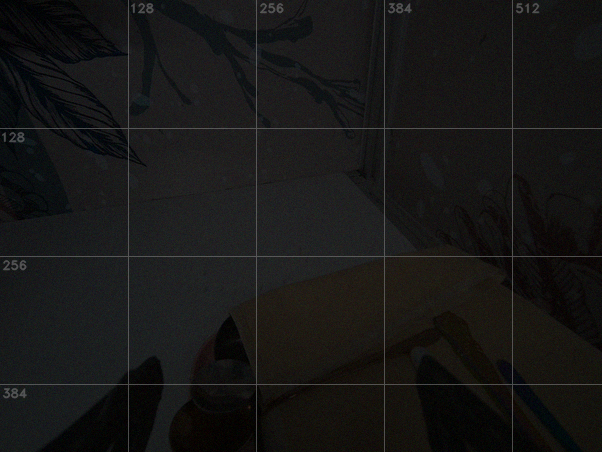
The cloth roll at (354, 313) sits 225 millimeters from the camera.
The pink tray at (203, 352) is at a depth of 199 millimeters.
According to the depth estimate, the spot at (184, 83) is 410 millimeters from the camera.
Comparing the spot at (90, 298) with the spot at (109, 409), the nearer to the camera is the spot at (109, 409).
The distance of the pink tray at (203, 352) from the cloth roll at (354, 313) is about 129 millimeters.
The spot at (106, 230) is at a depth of 356 millimeters.
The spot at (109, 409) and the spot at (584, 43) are 367 millimeters apart.
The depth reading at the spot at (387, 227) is 357 millimeters.
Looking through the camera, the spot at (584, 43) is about 216 millimeters away.
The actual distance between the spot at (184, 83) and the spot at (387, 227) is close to 390 millimeters.
